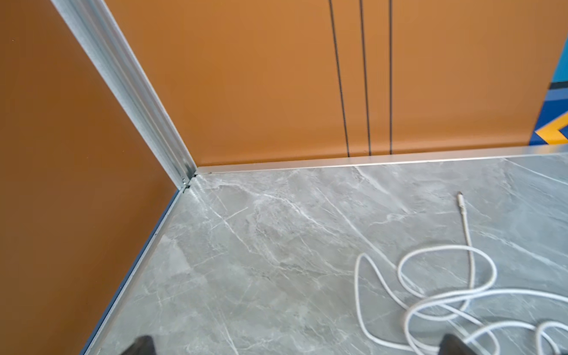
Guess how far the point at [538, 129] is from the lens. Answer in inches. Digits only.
16.3
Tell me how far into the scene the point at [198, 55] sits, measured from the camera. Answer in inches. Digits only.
18.1
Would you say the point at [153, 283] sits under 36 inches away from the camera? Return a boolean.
true
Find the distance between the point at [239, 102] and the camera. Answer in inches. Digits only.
19.6
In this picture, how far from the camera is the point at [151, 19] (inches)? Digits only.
17.3
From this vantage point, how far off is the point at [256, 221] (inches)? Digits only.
17.5
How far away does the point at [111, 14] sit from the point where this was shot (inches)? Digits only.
17.6
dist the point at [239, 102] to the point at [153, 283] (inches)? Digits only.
11.5
